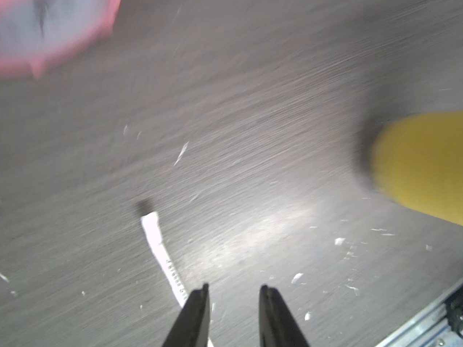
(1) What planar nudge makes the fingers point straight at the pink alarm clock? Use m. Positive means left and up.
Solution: [0.121, 0.099]
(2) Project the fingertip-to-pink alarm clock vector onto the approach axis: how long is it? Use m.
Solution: 0.097
